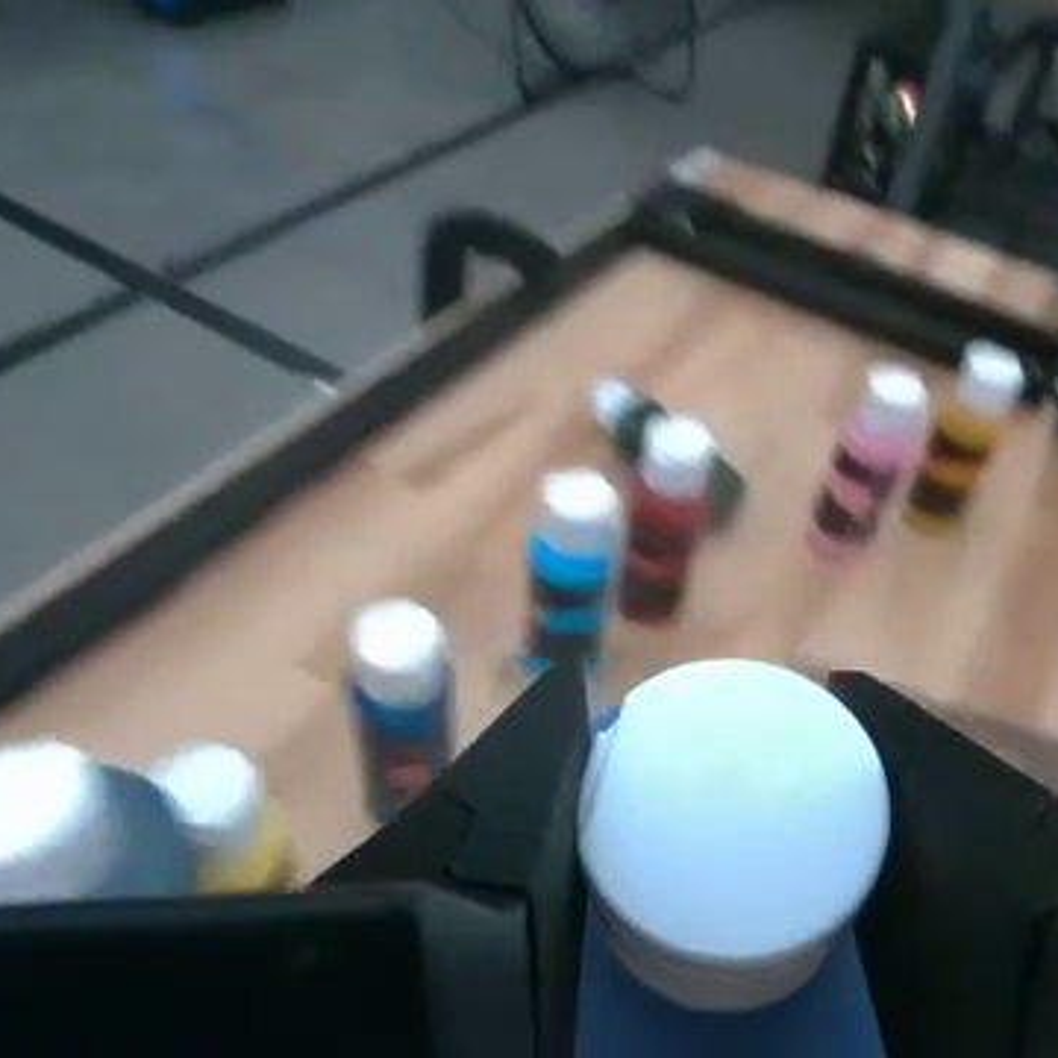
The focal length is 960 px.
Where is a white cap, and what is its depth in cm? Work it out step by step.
Pixel: (739, 806)
Edge pixels: (633, 967), (818, 689)
Apparent span = sqrt((818 - 633)^2 + (967 - 689)^2) = 334 px
True span: about 2.9 cm
Distance from the camera = focal length * true span / apparent span = 960 * 2.9 / 334 = 8.3 cm
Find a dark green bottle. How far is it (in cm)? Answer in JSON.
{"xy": [627, 409], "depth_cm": 50.5}
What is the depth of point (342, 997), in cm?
3.5
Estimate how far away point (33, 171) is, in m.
2.321
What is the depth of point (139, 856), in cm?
19.9
